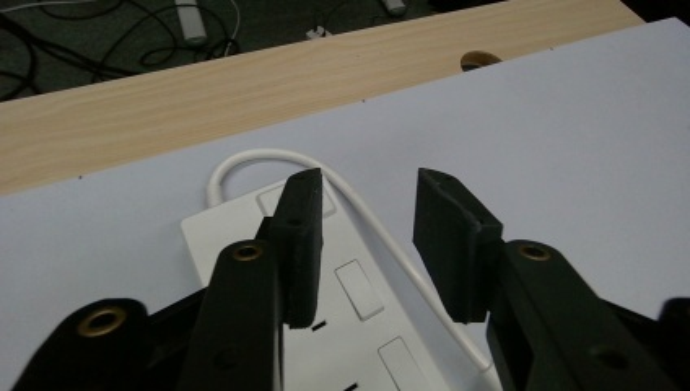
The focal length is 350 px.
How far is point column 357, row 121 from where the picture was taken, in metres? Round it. In this image, the depth of point column 357, row 121 is roughly 0.27 metres.
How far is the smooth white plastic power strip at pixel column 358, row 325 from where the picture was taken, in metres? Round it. In this image, the depth of the smooth white plastic power strip at pixel column 358, row 325 is roughly 0.18 metres.
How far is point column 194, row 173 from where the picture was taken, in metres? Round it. In this image, the depth of point column 194, row 173 is roughly 0.23 metres.
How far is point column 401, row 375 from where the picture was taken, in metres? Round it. In this image, the depth of point column 401, row 375 is roughly 0.17 metres.
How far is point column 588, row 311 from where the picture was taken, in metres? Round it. In this image, the depth of point column 588, row 311 is roughly 0.06 metres.
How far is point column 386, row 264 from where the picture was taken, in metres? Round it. In this image, the depth of point column 386, row 264 is roughly 0.22 metres.
